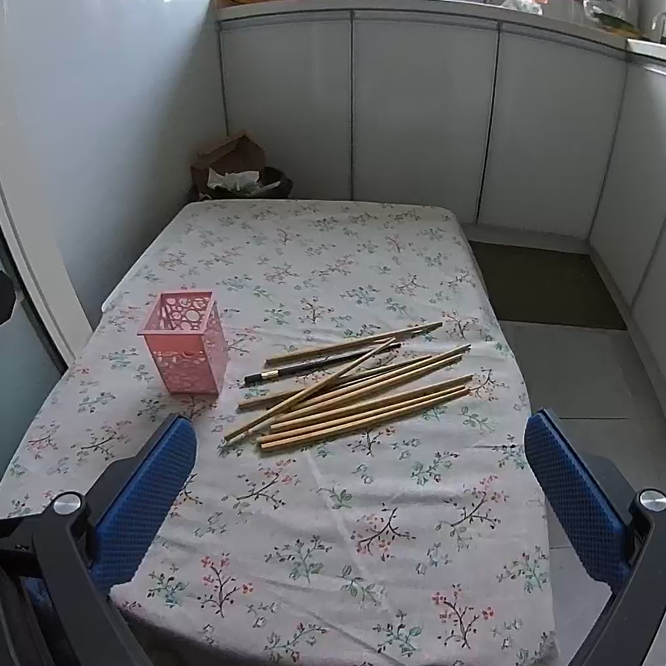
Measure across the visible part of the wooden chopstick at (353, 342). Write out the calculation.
Physical size ≈ 23.7 cm
Opposite edges: (265, 361), (441, 325)
Size in the image = sqrt((441 - 265)^2 + (361 - 325)^2) = 180 px
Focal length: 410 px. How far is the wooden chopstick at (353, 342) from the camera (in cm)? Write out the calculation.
Depth = focal length * physical size / size in the image = 410 * 23.7 / 180 = 54.0 cm
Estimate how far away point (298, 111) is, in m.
1.09
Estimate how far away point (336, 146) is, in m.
1.15
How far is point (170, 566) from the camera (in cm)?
27.8
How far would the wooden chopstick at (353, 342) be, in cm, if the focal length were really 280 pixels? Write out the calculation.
Depth = focal length * physical size / size in the image = 280 * 23.7 / 180 = 36.9 cm
